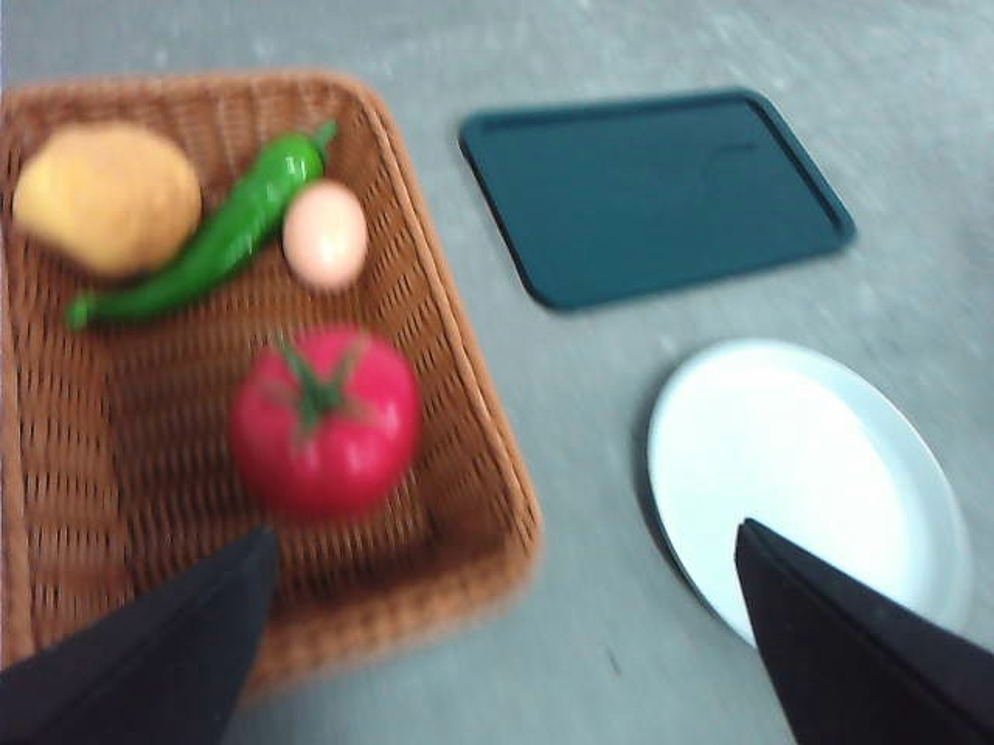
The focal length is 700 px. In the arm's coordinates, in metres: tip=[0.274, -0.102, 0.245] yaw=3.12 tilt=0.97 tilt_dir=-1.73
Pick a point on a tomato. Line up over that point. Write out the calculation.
Tomato: at (326, 410)
Going straight down, the gripper lands at: (412, 733)
Gap right in the picture ~ -0.048 m
Gap up in the picture ~ 0.102 m
Picture right, in the arm's axes = (cos(yaw), sin(yaw)) = (cos(3.12), sin(3.12)) = (-1.000, 0.022)
Picture up, in the arm's axes = (-sin(yaw), cos(yaw)) = (-0.022, -1.000)
Move = gap right * picture right + gap up * picture up = -0.048 * (-1.000, 0.022) + 0.102 * (-0.022, -1.000) = (0.046, -0.103) m
New position = tip + move = (0.274, -0.102) + (0.046, -0.103) = (0.320, -0.205) m
Distance to move = sqrt(0.046**2 + (-0.103)**2) = 0.113 m
Lined up before moving (within 0.02 m)? 0.113 >= 0.02, so no
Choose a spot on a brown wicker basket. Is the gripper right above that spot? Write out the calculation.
Brown wicker basket: at (121, 489)
Going straight down, the gripper lands at: (412, 733)
Gap right in the picture ~ -0.137 m
Gap up in the picture ~ 0.091 m
Picture right, in the arm's axes = (cos(yaw), sin(yaw)) = (cos(3.12), sin(3.12)) = (-1.000, 0.022)
Picture up, in the arm's axes = (-sin(yaw), cos(yaw)) = (-0.022, -1.000)
Move = gap right * picture right + gap up * picture up = -0.137 * (-1.000, 0.022) + 0.091 * (-0.022, -1.000) = (0.135, -0.094) m
New position = tip + move = (0.274, -0.102) + (0.135, -0.094) = (0.409, -0.196) m
Distance to move = sqrt(0.135**2 + (-0.094)**2) = 0.165 m
Lined up (within 0.02 m)? 0.165 >= 0.02, so no
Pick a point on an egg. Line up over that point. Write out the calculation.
Egg: at (326, 236)
Going straight down, the gripper lands at: (412, 733)
Gap right in the picture ~ -0.065 m
Gap up in the picture ~ 0.217 m
Picture right, in the arm's axes = (cos(yaw), sin(yaw)) = (cos(3.12), sin(3.12)) = (-1.000, 0.022)
Picture up, in the arm's axes = (-sin(yaw), cos(yaw)) = (-0.022, -1.000)
Move = gap right * picture right + gap up * picture up = -0.065 * (-1.000, 0.022) + 0.217 * (-0.022, -1.000) = (0.060, -0.218) m
New position = tip + move = (0.274, -0.102) + (0.060, -0.218) = (0.334, -0.320) m
Distance to move = sqrt(0.060**2 + (-0.218)**2) = 0.226 m
Lined up before moving (within 0.02 m)? 0.226 >= 0.02, so no
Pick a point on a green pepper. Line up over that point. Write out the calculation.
Green pepper: at (233, 233)
Going straight down, the gripper lands at: (412, 733)
Gap right in the picture ~ -0.111 m
Gap up in the picture ~ 0.219 m
Picture right, in the arm's axes = (cos(yaw), sin(yaw)) = (cos(3.12), sin(3.12)) = (-1.000, 0.022)
Picture up, in the arm's axes = (-sin(yaw), cos(yaw)) = (-0.022, -1.000)
Move = gap right * picture right + gap up * picture up = -0.111 * (-1.000, 0.022) + 0.219 * (-0.022, -1.000) = (0.106, -0.221) m
New position = tip + move = (0.274, -0.102) + (0.106, -0.221) = (0.380, -0.323) m
Distance to move = sqrt(0.106**2 + (-0.221)**2) = 0.245 m
Lined up before moving (within 0.02 m)? 0.245 >= 0.02, so no
